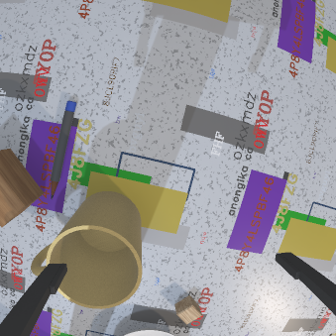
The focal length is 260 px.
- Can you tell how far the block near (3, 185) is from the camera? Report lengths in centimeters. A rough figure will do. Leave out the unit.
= 22
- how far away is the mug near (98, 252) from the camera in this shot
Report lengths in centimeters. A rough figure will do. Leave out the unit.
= 28
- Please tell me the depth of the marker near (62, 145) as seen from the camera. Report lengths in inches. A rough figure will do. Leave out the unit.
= 10
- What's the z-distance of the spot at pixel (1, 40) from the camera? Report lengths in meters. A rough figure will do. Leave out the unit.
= 0.25
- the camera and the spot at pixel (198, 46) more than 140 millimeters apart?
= Yes
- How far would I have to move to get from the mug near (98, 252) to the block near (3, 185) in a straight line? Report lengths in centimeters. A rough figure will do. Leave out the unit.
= 13
